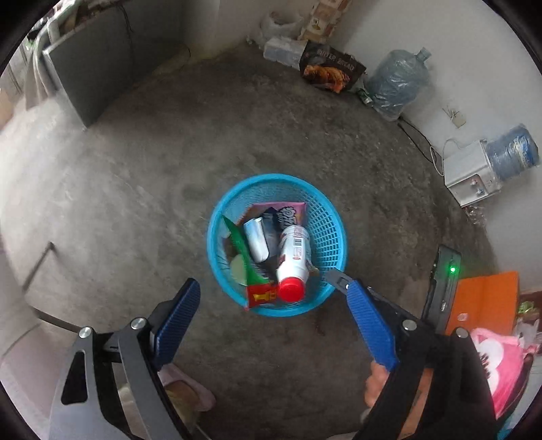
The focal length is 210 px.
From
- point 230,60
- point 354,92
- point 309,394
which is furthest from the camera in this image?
point 354,92

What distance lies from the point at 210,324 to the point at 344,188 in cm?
59.0

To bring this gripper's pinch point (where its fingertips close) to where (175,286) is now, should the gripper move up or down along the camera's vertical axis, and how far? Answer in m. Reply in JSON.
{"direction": "down", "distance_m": 0.110}

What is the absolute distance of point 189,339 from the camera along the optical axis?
0.45 metres

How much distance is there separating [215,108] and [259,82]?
0.819ft

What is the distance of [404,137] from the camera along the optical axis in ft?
2.96

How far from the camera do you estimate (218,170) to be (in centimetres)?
57.0

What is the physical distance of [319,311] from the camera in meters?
0.56

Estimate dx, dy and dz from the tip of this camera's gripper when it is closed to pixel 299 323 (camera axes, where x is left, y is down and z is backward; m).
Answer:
(-0.081, 0.230, -0.405)

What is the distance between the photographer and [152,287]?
452mm

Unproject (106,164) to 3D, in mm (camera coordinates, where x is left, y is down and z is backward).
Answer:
(510, -198, -476)

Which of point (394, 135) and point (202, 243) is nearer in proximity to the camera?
point (202, 243)

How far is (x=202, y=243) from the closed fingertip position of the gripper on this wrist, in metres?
0.42

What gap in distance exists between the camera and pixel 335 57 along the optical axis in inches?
24.81

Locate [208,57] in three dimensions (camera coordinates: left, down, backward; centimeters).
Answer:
(28.6, -78.6, -68.6)

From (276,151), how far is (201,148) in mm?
235

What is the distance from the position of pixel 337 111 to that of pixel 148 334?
0.96 meters

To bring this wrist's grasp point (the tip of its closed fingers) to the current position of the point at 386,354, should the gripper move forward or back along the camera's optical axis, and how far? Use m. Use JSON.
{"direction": "back", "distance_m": 0.068}

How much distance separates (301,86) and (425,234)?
874 mm

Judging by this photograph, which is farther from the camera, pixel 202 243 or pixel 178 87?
pixel 178 87

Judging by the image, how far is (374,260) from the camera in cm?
64.5

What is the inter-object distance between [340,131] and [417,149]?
1.936 ft

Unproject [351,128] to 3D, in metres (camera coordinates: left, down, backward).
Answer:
(-0.342, -0.425, -0.772)

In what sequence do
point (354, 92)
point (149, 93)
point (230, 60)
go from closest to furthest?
1. point (149, 93)
2. point (230, 60)
3. point (354, 92)

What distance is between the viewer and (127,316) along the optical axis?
0.41 metres

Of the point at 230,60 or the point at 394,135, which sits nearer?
the point at 230,60

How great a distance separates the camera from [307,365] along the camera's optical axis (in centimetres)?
51.1
